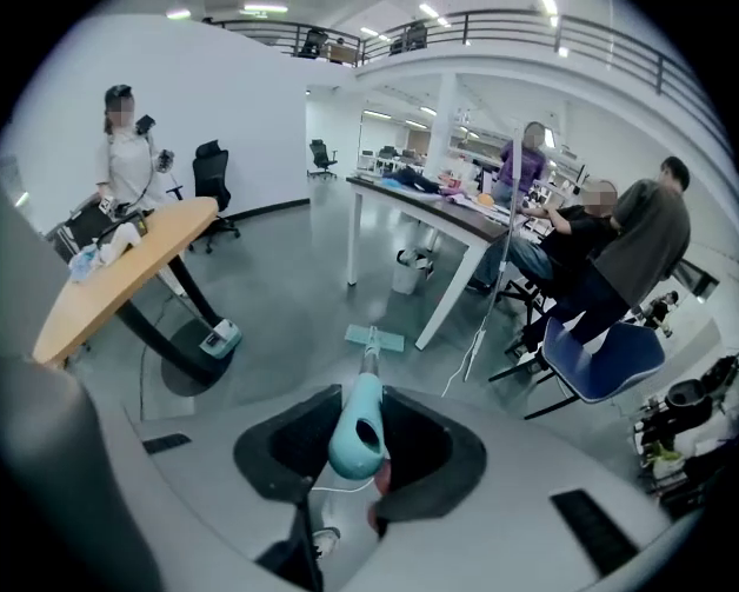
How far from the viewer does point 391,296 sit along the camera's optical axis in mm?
1328

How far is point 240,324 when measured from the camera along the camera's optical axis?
3.222 ft

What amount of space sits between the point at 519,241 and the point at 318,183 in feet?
13.538

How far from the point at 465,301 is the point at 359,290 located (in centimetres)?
88.6

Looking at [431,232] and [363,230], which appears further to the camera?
[431,232]

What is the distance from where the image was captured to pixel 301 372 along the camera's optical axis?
2.767 ft

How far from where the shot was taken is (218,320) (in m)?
0.933

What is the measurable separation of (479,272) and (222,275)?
224.8 cm

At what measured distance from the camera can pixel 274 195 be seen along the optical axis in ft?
7.117

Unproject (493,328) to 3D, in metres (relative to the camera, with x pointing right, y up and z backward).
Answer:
(0.966, -0.254, -1.209)

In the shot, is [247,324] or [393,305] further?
[393,305]

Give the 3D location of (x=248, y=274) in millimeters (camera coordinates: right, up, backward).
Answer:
(-999, 178, -1303)

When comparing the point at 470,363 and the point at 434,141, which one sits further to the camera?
the point at 434,141

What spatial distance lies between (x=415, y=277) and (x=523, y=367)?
858 millimetres

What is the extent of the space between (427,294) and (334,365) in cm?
90.6

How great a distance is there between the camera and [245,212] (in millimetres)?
2006

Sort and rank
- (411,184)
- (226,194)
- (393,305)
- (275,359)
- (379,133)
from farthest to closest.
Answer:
(379,133) → (226,194) → (393,305) → (275,359) → (411,184)

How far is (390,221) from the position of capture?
241.3 cm

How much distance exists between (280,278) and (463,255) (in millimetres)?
1986

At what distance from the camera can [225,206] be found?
152.5cm

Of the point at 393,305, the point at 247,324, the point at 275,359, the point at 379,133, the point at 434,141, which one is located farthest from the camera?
the point at 379,133

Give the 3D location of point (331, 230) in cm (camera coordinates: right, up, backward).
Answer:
(-44.9, 77.6, -199.4)

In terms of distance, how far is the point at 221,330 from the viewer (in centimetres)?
86.0
